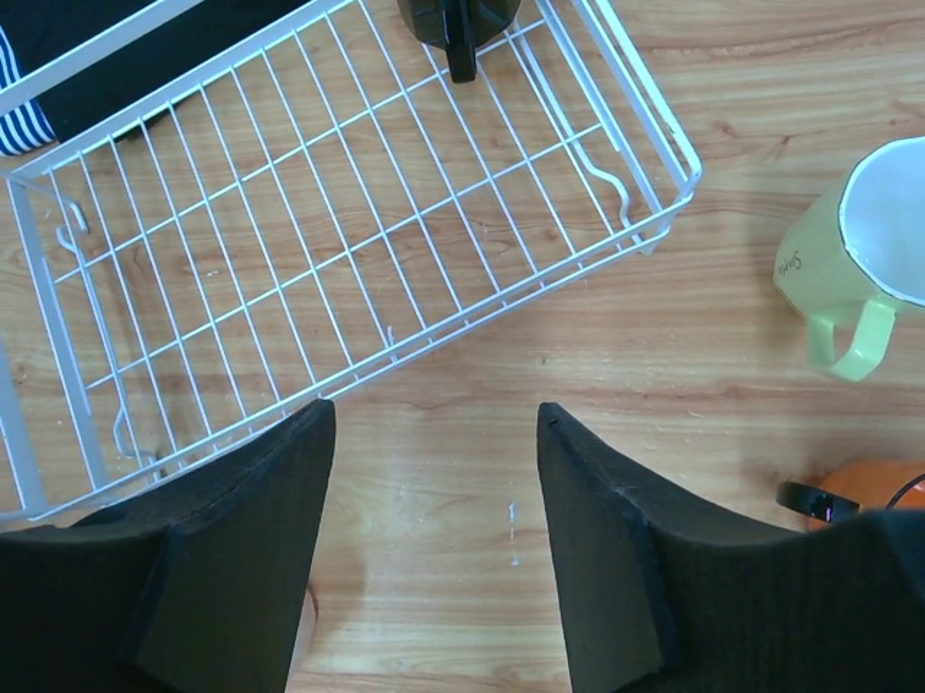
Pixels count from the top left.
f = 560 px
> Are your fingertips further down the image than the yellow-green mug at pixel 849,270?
yes
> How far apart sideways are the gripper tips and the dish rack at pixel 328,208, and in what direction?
9.2cm to the left
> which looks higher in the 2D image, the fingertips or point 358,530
the fingertips
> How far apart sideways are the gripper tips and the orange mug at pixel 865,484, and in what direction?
22.2cm to the right
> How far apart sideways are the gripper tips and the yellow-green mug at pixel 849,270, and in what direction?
19.3cm to the right
